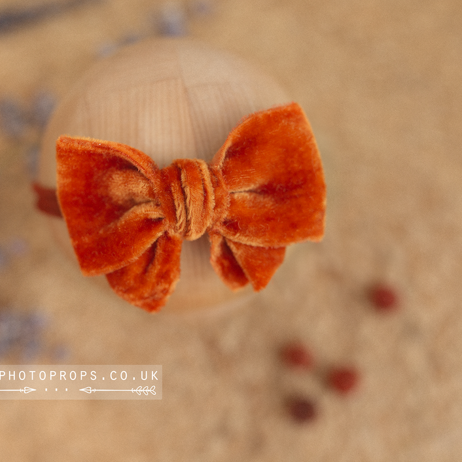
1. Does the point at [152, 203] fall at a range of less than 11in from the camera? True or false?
True
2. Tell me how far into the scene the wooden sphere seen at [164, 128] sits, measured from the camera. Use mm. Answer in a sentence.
The wooden sphere seen at [164, 128] sits 178mm from the camera.
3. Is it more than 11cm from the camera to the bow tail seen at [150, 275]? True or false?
True
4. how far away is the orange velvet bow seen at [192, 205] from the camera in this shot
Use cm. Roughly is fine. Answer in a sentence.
From the viewpoint of this photo, the orange velvet bow seen at [192, 205] is 16cm away.
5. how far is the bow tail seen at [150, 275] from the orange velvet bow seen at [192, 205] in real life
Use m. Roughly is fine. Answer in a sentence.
In the real scene, the orange velvet bow seen at [192, 205] and the bow tail seen at [150, 275] are separated by 0.03m, point to point.
